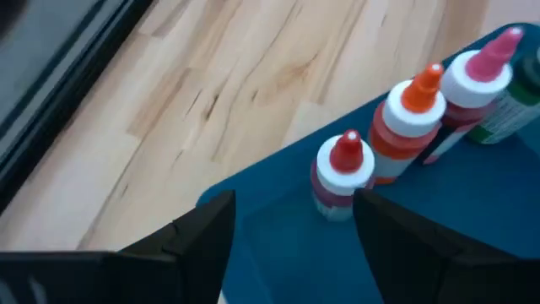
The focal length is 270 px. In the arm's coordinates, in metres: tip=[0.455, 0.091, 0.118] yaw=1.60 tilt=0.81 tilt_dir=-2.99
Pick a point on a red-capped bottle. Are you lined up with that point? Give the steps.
Red-capped bottle: pixel (342, 172)
Where the gripper would land, going straight down: (305, 244)
Error right in the picture ~ 0.021 m
Error up in the picture ~ 0.016 m
Picture right, in the arm's axes = (cos(yaw), sin(yaw)) = (cos(1.60), sin(1.60)) = (-0.029, 1.000)
Picture up, in the arm's axes = (-sin(yaw), cos(yaw)) = (-1.000, -0.029)
Move = error right * picture right + error up * picture up = 0.021 * (-0.029, 1.000) + 0.016 * (-1.000, -0.029) = (-0.017, 0.021) m
New position = tip + move = (0.455, 0.091) + (-0.017, 0.021) = (0.438, 0.112) m
Length of the move = sqrt((-0.017)**2 + 0.021**2) = 0.027 m
Lined up (within 0.02 m)? 0.027 >= 0.02, so no
